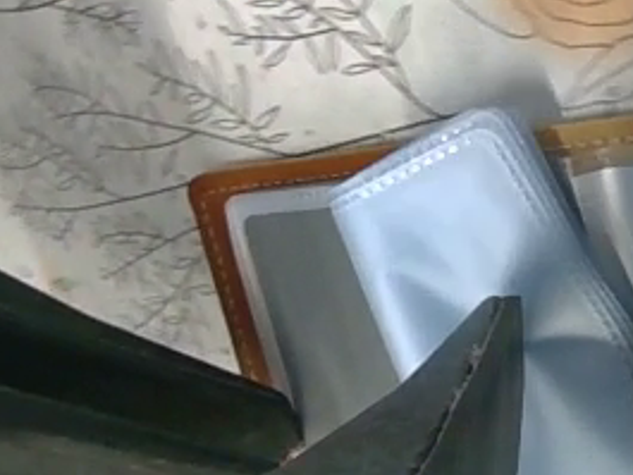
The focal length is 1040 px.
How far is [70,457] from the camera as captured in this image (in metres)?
0.170

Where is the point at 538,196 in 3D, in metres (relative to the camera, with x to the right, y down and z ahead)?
(0.032, -0.006, 0.147)

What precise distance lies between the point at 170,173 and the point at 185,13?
3.6 cm

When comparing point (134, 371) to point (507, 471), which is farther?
point (134, 371)

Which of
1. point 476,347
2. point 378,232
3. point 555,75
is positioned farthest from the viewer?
point 378,232

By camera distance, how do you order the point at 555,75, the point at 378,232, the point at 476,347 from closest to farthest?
the point at 476,347 → the point at 555,75 → the point at 378,232

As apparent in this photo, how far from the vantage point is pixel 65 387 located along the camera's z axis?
19.4 cm

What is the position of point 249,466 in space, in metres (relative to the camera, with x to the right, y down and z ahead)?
(-0.010, 0.039, 0.187)

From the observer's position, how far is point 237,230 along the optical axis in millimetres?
205

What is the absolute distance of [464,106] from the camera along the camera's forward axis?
0.531 feet

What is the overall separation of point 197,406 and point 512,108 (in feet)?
0.261

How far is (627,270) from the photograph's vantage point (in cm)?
14.4

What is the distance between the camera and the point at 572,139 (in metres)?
0.147

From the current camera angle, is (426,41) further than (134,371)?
No

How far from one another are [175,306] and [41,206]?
0.160ft

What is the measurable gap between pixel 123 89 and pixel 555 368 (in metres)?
0.116

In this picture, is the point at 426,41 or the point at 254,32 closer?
the point at 426,41

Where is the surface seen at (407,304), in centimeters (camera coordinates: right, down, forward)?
(1.5, 1.1, 17.2)

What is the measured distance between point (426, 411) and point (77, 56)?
15.8 centimetres

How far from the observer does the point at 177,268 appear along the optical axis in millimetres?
234

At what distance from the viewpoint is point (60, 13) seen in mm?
235

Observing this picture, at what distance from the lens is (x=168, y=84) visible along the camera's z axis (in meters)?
0.215

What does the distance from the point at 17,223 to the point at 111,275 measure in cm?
3.7
